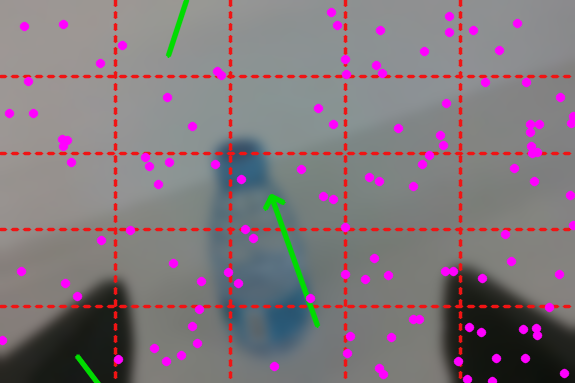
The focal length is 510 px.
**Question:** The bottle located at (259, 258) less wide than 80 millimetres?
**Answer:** yes

